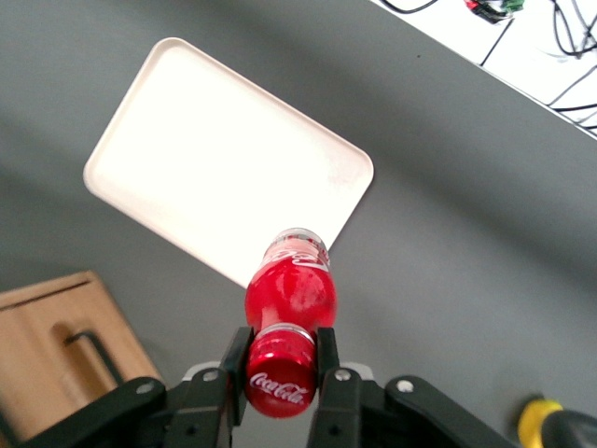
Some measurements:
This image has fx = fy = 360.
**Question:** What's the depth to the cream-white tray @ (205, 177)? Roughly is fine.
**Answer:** Somewhere near 55 centimeters.

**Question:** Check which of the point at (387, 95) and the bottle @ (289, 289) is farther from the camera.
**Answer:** The point at (387, 95) is farther.

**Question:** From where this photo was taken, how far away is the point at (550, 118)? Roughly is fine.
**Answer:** 54 centimeters.

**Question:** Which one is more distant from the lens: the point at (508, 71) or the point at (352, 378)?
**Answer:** It would be the point at (508, 71).

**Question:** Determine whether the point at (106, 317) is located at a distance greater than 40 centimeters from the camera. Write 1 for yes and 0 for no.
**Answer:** 1

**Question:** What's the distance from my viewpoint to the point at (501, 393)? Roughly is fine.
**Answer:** Looks like 56 centimeters.

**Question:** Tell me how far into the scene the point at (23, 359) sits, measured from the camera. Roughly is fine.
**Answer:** Somewhere near 37 centimeters.

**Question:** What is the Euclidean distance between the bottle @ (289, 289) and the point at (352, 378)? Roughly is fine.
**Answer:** They're about 6 centimeters apart.

